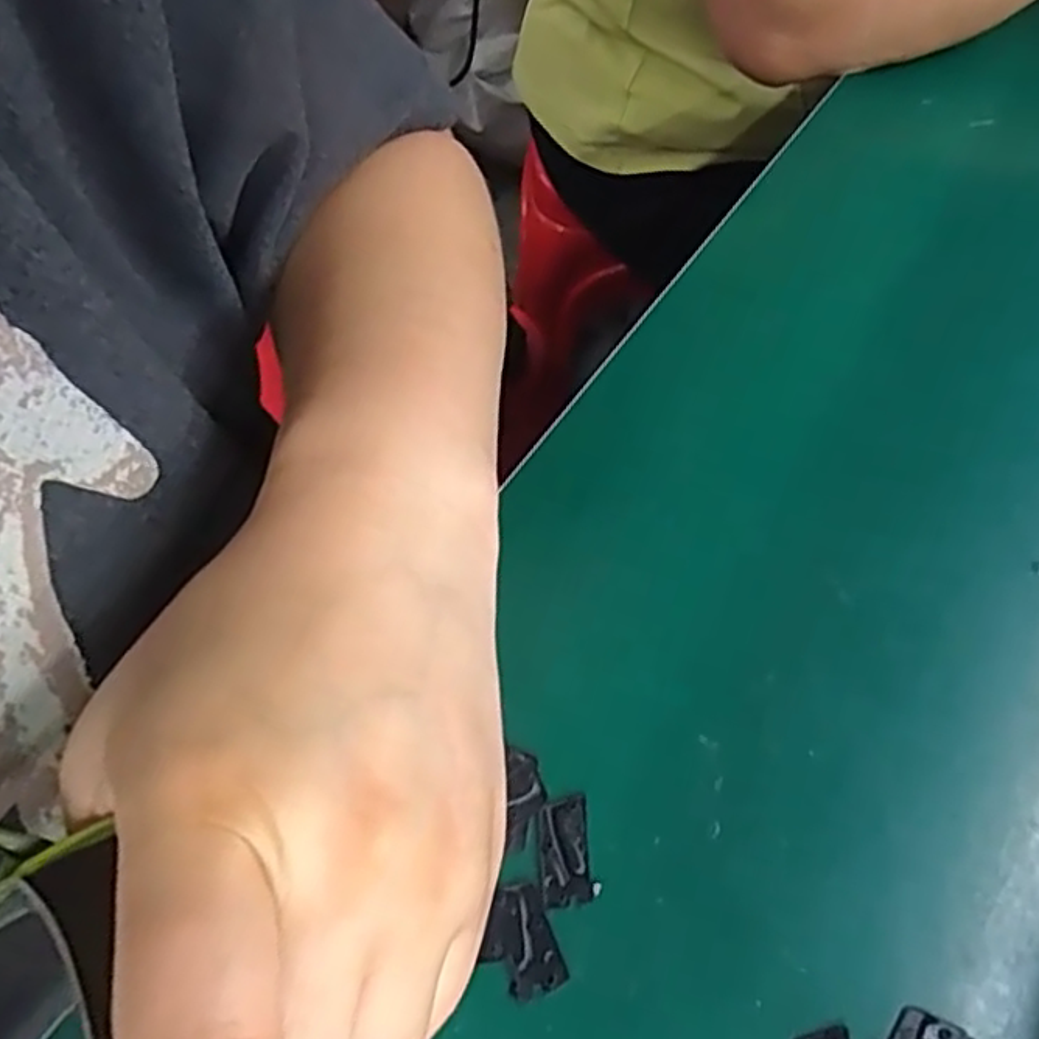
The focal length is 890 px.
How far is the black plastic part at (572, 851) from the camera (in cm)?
29.6
